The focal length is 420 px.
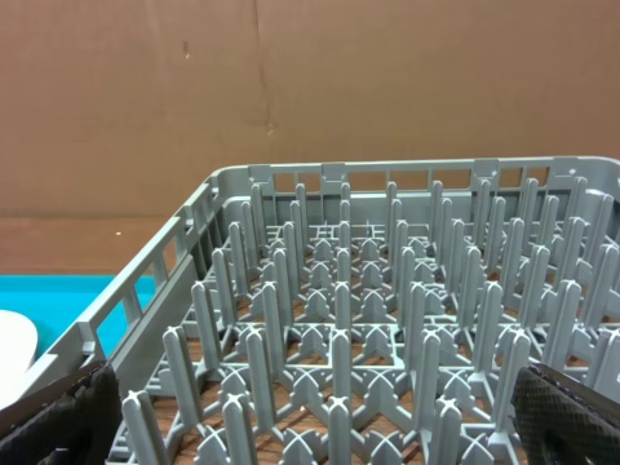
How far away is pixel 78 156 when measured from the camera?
2.134ft

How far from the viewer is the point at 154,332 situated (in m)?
0.334

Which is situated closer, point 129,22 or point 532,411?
point 532,411

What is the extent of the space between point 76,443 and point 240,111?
1.793 ft

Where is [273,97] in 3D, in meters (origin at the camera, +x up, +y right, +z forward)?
(0.184, -0.050, 0.569)

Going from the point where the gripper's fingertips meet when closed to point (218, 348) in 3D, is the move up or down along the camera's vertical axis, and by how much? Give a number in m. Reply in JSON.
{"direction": "down", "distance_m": 0.057}

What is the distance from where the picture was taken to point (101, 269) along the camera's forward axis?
53.0cm

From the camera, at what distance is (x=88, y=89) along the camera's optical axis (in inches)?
23.71

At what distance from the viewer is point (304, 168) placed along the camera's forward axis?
0.528m

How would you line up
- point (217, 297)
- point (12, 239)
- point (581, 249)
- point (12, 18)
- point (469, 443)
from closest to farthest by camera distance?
point (469, 443) → point (217, 297) → point (581, 249) → point (12, 18) → point (12, 239)

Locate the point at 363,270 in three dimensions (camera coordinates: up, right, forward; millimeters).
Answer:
(-40, 56, 436)

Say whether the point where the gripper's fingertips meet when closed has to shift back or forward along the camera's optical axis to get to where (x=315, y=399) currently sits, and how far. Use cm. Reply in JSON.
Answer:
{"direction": "forward", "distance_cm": 20.5}

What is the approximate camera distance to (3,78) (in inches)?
24.18

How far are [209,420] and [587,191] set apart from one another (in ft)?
1.593

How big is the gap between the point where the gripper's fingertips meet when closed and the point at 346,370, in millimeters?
163

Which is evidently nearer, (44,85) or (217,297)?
(217,297)

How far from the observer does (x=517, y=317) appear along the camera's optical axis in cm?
38.8

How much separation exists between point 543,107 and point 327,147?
28.4 centimetres

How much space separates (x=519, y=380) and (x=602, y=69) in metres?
0.566

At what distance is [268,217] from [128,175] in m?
0.256

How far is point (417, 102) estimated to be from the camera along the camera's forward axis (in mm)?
547

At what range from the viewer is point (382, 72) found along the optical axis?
537 mm

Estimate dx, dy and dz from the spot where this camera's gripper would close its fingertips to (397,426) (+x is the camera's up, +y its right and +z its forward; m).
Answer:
(-0.102, 0.060, 0.198)

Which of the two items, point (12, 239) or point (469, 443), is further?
point (12, 239)

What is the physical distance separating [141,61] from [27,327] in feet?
1.227

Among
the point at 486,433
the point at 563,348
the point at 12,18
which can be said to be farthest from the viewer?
the point at 12,18

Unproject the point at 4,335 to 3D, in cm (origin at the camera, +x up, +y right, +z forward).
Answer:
(-9.3, -27.6, 38.0)
